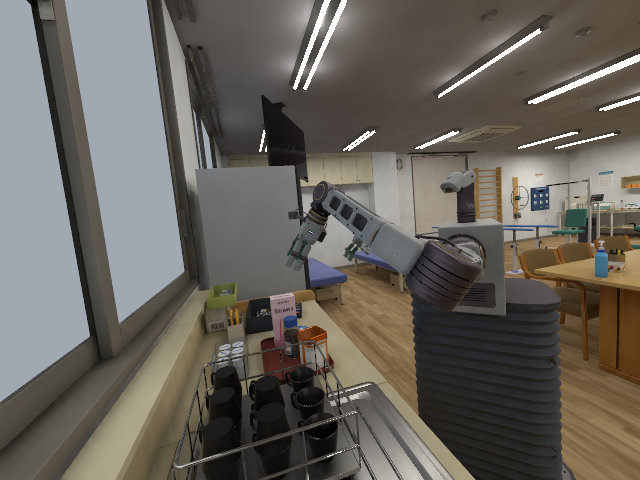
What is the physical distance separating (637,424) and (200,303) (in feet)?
7.897

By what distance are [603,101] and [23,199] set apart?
20.602 feet

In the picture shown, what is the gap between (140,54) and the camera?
1.116 m

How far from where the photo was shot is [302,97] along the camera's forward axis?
289.8 centimetres

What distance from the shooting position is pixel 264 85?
8.424 feet

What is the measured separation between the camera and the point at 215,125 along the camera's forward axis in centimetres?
347.7

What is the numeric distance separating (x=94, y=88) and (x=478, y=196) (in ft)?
26.241

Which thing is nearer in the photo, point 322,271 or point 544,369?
point 544,369

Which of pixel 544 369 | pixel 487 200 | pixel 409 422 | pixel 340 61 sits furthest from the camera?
pixel 487 200

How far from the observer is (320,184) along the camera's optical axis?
0.757 metres

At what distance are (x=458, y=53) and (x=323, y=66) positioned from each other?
121.5 cm

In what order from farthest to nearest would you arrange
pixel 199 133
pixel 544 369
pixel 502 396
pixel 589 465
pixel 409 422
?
pixel 199 133
pixel 589 465
pixel 502 396
pixel 544 369
pixel 409 422

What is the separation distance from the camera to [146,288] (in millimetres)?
890

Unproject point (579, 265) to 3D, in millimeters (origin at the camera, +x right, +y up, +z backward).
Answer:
(2137, -210, -2135)

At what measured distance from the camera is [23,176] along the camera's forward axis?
1.575 feet

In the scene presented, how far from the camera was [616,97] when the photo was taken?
12.492ft

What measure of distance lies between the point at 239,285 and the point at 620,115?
7.280 metres

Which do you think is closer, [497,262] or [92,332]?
[92,332]

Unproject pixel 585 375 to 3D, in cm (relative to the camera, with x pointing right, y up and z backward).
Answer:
(189.1, -96.5, -184.6)

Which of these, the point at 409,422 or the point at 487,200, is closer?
the point at 409,422

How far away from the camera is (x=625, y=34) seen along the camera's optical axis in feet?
7.439

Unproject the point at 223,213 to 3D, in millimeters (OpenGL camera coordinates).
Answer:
(-540, 148, -1449)

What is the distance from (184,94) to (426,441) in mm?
2263
